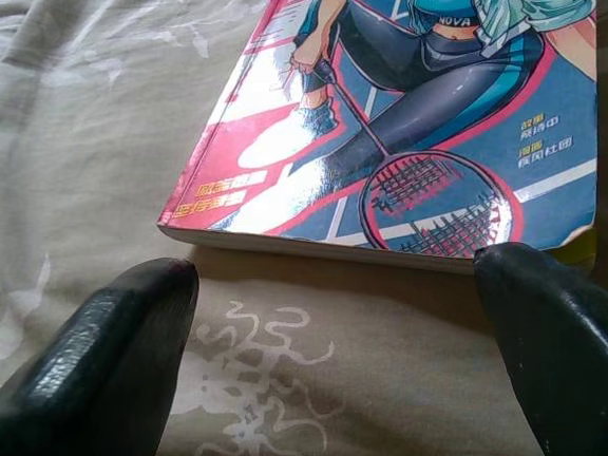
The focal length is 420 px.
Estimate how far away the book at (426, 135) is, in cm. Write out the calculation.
True size ≈ 14.2 cm
Edge pixels: (202, 135), (595, 135)
Size in the image = 595 - 202 = 393 px
Depth = focal length * true size / size in the image = 420 * 14.2 / 393 = 15.2 cm
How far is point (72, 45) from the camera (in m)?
0.271
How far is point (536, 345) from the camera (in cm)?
7.5
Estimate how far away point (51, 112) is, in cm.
24.4
